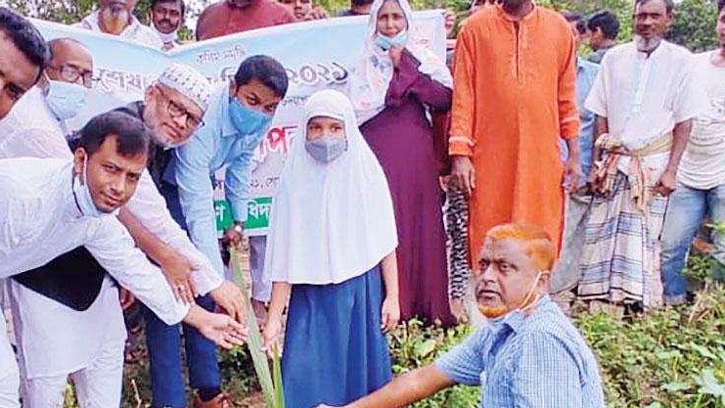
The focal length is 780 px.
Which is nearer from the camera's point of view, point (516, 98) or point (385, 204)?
point (385, 204)

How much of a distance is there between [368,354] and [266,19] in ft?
7.64

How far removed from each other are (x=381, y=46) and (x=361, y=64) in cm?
13

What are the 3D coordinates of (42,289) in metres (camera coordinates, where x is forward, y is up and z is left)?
(2.49, -0.28, 1.08)

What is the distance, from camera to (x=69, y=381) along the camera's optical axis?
2.72m

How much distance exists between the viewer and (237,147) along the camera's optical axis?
339 cm

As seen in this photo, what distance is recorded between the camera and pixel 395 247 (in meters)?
3.29

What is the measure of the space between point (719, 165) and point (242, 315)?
3.04 meters

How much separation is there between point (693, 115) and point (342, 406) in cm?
271

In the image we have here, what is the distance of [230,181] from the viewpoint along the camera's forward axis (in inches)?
146

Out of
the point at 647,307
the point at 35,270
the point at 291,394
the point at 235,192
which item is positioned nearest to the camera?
the point at 35,270

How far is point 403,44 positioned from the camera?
13.7 feet

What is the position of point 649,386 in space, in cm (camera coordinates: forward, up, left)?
(396, -89, -136)

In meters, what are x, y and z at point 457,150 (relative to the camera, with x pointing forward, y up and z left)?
(4.19, 0.27, -0.47)

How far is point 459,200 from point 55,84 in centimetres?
250

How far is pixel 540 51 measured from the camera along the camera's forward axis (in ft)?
13.9

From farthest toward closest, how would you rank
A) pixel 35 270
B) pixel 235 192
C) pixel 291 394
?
pixel 235 192 → pixel 291 394 → pixel 35 270

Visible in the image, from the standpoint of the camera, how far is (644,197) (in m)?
4.62

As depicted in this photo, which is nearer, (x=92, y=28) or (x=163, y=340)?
(x=163, y=340)

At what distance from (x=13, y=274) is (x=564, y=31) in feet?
9.97

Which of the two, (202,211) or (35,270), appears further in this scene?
(202,211)

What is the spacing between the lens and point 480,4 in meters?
5.92

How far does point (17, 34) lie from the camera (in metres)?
1.68
